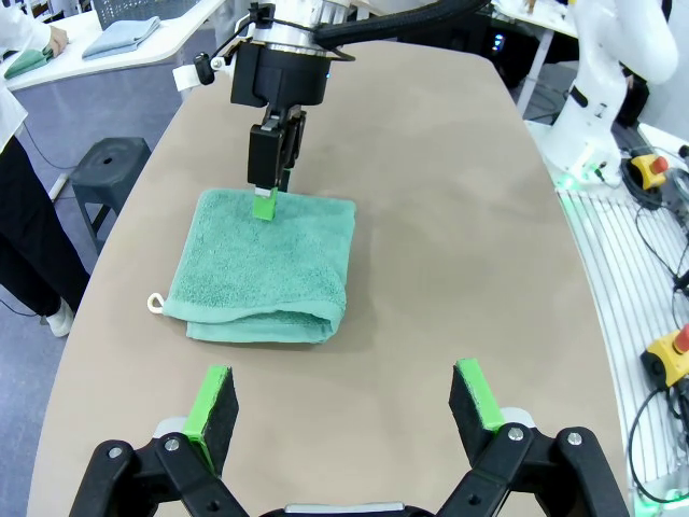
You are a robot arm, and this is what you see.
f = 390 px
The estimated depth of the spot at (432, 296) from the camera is 0.401 m.
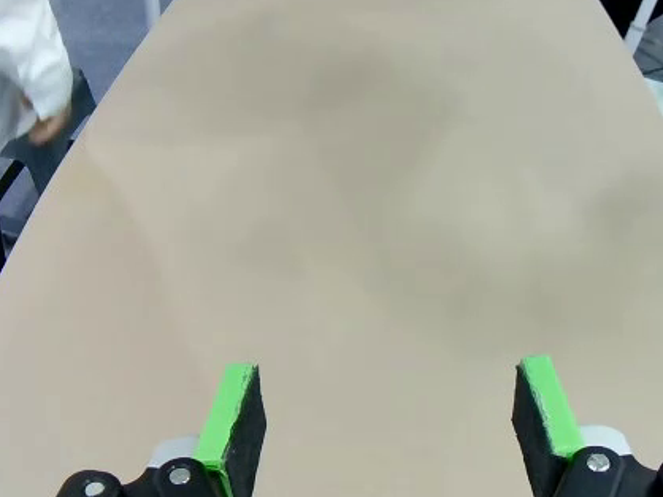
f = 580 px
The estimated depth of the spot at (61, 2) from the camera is 2.363 m.
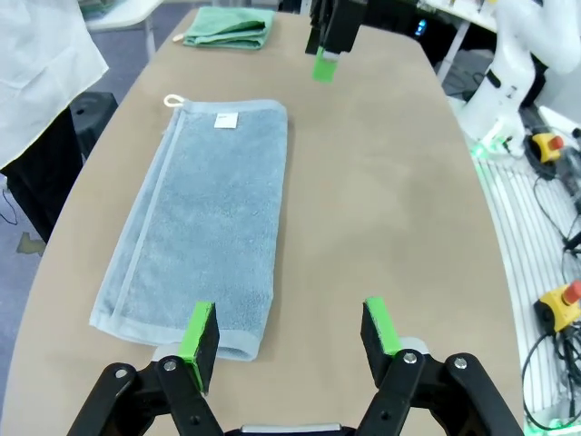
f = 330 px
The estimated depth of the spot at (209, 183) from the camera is 0.399 m.
